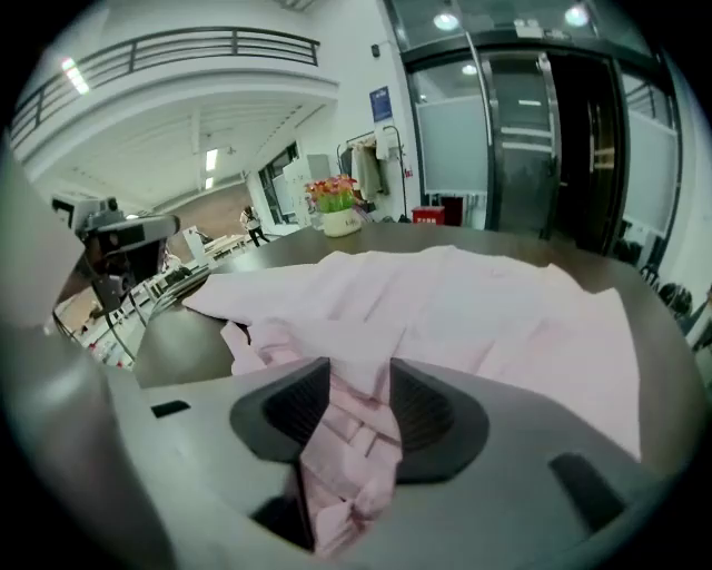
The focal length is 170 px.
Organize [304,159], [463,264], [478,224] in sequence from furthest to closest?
[304,159] > [478,224] > [463,264]

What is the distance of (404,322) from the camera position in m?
0.177

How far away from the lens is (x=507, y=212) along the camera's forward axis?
1.563m

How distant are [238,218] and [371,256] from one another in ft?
24.613

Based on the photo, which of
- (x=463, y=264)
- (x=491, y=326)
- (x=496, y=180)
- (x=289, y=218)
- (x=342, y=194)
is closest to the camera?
(x=491, y=326)

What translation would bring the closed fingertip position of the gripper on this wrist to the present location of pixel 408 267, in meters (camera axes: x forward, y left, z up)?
(0.160, -0.090, 0.071)

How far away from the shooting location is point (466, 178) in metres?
1.736

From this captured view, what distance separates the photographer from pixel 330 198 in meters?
0.485

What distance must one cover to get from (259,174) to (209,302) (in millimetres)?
7116

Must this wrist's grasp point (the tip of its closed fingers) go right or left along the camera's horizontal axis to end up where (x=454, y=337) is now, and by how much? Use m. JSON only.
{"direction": "right", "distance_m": 0.102}

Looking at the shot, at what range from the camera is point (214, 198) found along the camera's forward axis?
4719 mm

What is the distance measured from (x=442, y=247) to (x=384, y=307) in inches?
7.17

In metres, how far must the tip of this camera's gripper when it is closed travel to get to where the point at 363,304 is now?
0.105

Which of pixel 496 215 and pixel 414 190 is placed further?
pixel 414 190

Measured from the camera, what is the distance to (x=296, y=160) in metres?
2.516

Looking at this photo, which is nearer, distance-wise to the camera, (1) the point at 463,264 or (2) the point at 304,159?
(1) the point at 463,264

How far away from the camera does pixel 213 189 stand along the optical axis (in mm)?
4575

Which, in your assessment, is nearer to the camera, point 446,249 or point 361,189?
point 446,249

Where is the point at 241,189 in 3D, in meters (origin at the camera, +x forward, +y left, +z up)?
(5.387, 4.594, 3.506)

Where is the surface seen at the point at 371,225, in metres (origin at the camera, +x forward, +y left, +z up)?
(0.577, -0.045, 0.188)

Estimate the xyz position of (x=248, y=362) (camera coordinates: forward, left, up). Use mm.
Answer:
(157, 123, -94)

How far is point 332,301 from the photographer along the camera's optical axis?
221 millimetres

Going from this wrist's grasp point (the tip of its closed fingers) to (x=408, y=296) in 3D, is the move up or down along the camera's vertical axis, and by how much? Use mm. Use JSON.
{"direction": "up", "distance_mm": 29}

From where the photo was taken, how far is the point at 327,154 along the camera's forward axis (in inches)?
100.40

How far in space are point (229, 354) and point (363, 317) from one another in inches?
7.15

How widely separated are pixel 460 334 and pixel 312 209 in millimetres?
643

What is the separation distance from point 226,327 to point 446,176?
2.617 meters
